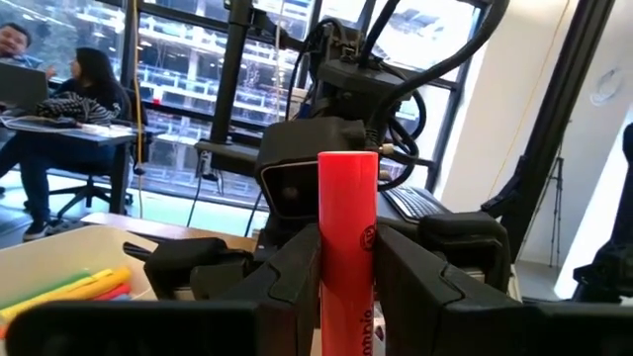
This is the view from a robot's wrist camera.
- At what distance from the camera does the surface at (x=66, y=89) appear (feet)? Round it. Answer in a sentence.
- Along the camera's viewing axis, the surface at (x=66, y=89) is 6 feet out.
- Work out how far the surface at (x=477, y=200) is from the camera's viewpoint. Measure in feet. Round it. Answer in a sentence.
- The estimated depth of the surface at (x=477, y=200) from the camera is 9 feet.
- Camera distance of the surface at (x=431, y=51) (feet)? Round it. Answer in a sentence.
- The surface at (x=431, y=51) appears at a camera distance of 11 feet.
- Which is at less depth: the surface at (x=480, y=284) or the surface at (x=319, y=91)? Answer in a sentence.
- Between the surface at (x=319, y=91) and the surface at (x=480, y=284), the nearer to the camera turns out to be the surface at (x=480, y=284).
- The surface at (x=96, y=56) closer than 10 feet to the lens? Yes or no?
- yes
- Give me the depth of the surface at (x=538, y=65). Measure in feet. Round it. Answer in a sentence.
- Looking through the camera, the surface at (x=538, y=65) is about 8 feet away.
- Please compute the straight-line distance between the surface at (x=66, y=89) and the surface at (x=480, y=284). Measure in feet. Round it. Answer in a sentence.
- Going straight from the surface at (x=66, y=89) to the surface at (x=480, y=284) covers 8 feet.
